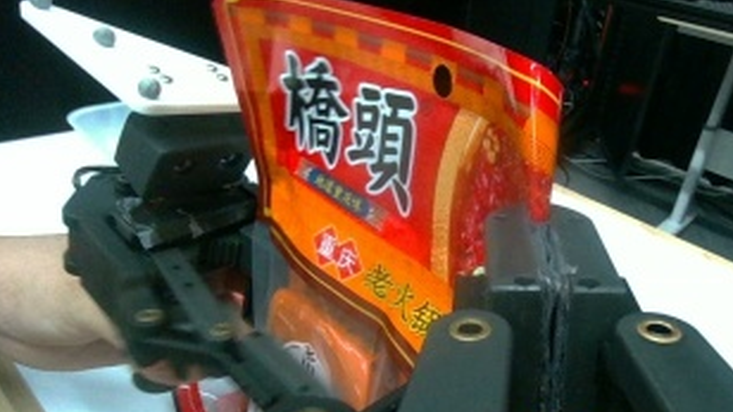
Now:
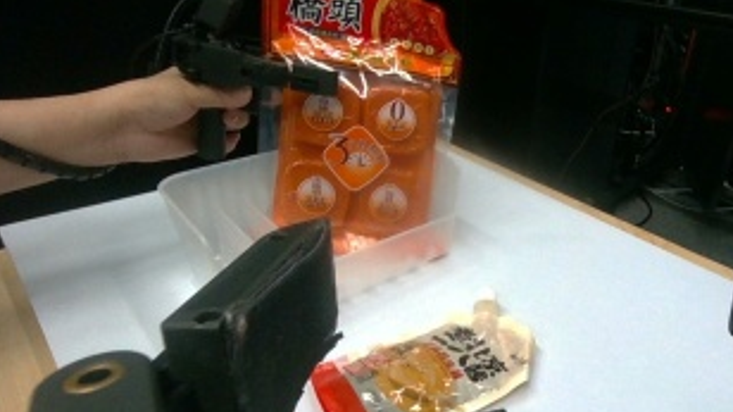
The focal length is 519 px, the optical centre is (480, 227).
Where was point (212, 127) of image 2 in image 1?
moved
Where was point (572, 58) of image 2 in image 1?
[493, 27]
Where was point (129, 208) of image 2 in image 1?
[30, 150]
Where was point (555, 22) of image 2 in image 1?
out of view
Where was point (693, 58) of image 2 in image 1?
[609, 34]
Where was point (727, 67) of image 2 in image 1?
[638, 44]
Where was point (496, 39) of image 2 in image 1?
[418, 4]
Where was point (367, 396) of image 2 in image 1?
hidden
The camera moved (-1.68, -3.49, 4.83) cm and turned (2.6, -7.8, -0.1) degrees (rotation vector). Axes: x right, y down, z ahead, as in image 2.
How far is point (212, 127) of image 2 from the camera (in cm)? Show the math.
Same point in image 1: it moved, so can't triangulate
Depth ~ 45.6 cm
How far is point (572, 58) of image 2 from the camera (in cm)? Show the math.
Same point in image 1: (493, 27)
Lens distortion: small
Corrected for the turn = (493, 27) rotated by (-2.6, 7.8, 0.1) degrees = (564, 51)
Parallax in x = 564 - 572 = -8 px, too small to triangulate
Depth ~ 160.9 cm
